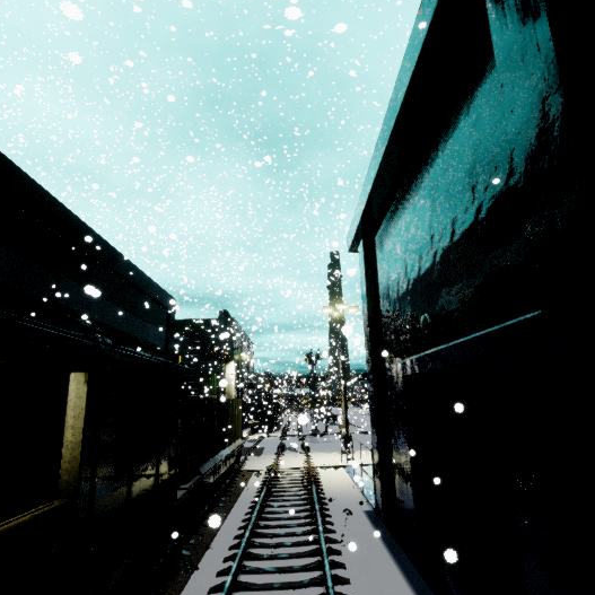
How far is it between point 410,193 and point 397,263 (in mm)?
2144

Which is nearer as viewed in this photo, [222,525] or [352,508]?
[222,525]

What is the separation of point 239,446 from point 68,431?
1254cm

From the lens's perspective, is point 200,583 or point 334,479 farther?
point 334,479

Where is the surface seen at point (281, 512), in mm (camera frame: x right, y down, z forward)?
(-555, 7652, 12493)

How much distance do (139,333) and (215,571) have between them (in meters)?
13.8

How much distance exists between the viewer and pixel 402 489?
35.3ft

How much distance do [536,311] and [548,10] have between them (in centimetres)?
335

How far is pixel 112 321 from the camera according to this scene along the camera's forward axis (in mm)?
16875

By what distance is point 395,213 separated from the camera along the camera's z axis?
442 inches

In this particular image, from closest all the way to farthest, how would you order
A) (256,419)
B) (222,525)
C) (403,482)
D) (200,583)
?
(200,583) < (403,482) < (222,525) < (256,419)

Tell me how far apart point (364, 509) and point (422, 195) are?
1103 centimetres

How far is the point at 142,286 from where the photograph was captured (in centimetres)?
1980

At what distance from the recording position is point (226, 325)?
4870 cm

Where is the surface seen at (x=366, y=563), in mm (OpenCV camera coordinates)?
(1699, 6566, 8464)

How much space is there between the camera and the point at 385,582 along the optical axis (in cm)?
761

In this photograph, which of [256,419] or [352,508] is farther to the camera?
[256,419]

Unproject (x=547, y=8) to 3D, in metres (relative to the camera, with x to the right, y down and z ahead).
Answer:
(2.64, -3.04, 3.88)

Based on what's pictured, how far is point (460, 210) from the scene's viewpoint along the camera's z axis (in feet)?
22.7

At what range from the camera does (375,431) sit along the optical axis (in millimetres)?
12210

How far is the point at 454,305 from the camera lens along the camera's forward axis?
7.16 meters

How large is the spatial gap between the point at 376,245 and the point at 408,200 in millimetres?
3863

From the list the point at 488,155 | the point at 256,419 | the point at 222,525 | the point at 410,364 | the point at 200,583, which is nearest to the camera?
the point at 488,155
